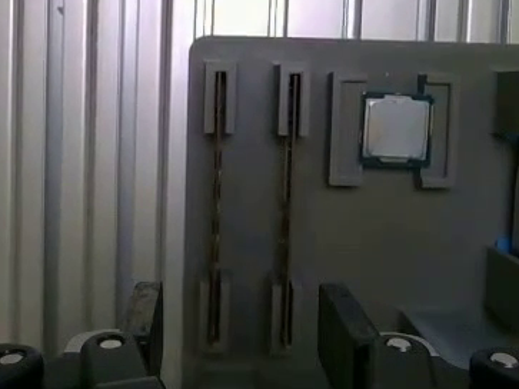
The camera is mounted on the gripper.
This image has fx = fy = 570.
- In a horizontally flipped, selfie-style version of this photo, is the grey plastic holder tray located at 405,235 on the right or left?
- left
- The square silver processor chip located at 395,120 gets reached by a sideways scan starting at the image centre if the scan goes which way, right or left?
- right
